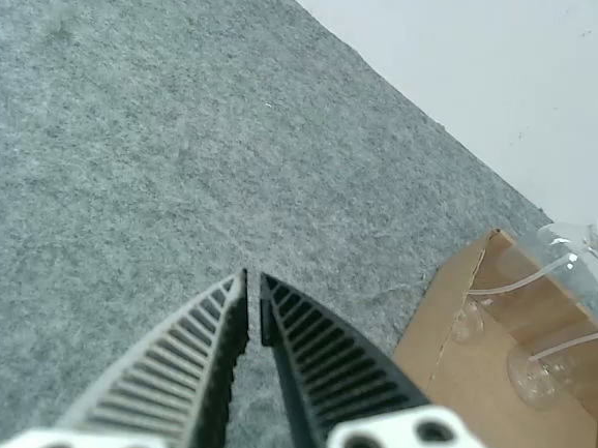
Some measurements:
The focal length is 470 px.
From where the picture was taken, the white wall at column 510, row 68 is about 0.388 meters away.
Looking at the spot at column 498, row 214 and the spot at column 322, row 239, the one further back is the spot at column 498, row 214.
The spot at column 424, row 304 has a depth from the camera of 0.291 meters.
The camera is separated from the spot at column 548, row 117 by 0.399 meters.
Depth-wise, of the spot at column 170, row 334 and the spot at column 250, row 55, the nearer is the spot at column 170, row 334.
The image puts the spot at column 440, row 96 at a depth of 0.427 meters.
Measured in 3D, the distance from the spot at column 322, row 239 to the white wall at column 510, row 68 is 0.234 meters.
